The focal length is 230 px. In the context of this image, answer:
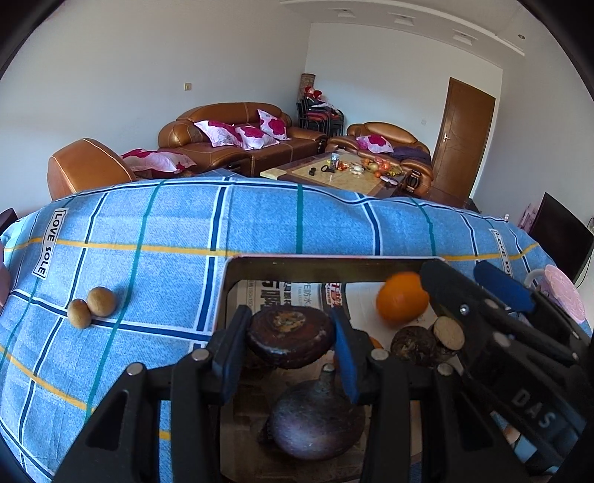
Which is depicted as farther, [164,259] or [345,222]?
[345,222]

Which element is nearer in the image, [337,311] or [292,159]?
[337,311]

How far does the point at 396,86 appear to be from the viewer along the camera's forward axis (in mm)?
2771

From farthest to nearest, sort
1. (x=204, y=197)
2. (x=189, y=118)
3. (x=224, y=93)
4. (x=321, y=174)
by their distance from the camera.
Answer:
1. (x=224, y=93)
2. (x=189, y=118)
3. (x=321, y=174)
4. (x=204, y=197)

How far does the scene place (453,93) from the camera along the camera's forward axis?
234.6 cm

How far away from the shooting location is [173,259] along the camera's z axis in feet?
0.63

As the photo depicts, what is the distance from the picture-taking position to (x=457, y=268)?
0.722ft

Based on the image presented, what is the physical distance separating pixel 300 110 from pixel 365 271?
395.0 centimetres

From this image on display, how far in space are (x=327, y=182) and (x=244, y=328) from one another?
136.6cm

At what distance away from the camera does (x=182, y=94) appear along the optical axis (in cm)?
181.3

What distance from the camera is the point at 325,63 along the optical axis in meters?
3.05

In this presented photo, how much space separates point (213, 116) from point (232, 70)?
882mm

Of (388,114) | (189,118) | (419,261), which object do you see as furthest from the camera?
(388,114)

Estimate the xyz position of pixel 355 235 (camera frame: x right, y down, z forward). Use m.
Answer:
(0.064, -0.018, 0.216)

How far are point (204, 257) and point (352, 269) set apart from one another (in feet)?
0.43

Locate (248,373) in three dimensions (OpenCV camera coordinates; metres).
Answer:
(-0.028, 0.080, 0.136)

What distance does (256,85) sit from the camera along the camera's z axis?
2.60 m

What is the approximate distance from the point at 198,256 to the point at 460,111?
444.8 centimetres

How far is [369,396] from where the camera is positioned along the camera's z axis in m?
0.06

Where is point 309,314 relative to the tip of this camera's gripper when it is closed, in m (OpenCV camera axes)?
(0.009, -0.006, -0.025)

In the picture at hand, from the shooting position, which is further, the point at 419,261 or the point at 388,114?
the point at 388,114

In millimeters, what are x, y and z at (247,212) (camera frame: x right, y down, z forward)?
(-41, -40, 214)

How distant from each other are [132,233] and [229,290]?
124 mm

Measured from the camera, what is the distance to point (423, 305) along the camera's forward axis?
0.15 meters

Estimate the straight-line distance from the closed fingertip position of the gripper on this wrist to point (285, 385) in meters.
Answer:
0.05

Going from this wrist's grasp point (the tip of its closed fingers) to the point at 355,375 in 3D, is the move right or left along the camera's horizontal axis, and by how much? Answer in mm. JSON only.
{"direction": "right", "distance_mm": 22}

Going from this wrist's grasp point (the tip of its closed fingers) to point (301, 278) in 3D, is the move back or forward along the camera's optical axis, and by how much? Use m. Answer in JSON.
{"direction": "forward", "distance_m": 0.058}
